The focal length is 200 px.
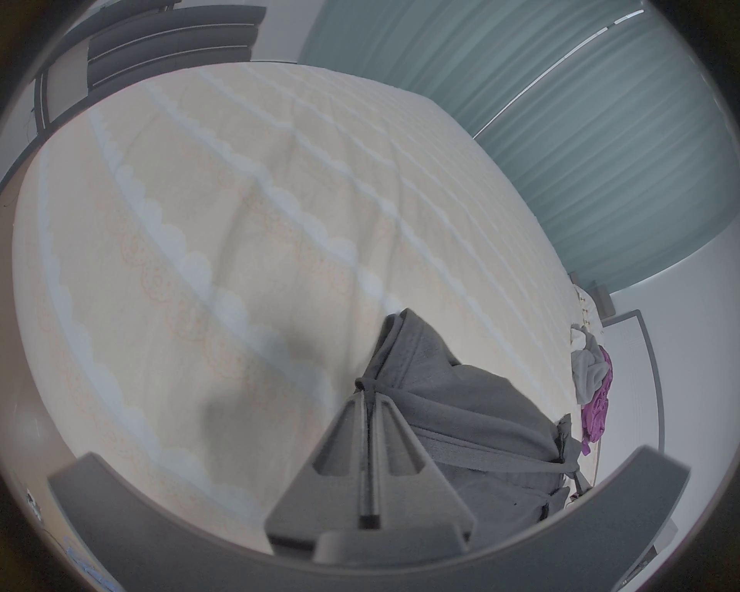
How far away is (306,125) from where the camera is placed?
17.6cm

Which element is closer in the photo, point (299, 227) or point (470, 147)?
point (299, 227)

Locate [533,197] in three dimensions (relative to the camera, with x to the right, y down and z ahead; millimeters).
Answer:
(1162, -701, 1077)

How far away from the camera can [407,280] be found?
16.3cm

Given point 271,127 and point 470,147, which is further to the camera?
point 470,147

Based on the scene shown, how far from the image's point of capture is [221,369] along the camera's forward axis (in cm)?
8.0

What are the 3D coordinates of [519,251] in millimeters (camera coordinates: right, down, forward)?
(339, -101, 381)

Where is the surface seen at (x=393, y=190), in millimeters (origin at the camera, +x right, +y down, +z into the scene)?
(26, -114, 200)

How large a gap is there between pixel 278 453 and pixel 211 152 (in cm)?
21.0

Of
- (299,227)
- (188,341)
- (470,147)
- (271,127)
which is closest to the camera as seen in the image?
(188,341)

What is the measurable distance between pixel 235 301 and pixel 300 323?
0.123ft

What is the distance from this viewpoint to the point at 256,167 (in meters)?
0.126

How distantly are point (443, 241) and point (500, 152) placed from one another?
143.9 centimetres

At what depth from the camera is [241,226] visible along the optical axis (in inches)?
4.20

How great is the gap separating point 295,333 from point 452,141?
0.672 m

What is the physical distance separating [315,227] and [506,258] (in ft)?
1.100

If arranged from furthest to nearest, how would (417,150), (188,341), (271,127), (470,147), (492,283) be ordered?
1. (470,147)
2. (417,150)
3. (492,283)
4. (271,127)
5. (188,341)

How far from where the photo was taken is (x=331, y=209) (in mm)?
147

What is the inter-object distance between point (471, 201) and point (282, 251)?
13.53 inches

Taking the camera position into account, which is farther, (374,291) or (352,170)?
(352,170)

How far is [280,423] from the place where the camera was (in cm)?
8.6

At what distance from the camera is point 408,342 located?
0.132 metres

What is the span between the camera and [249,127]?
137 mm
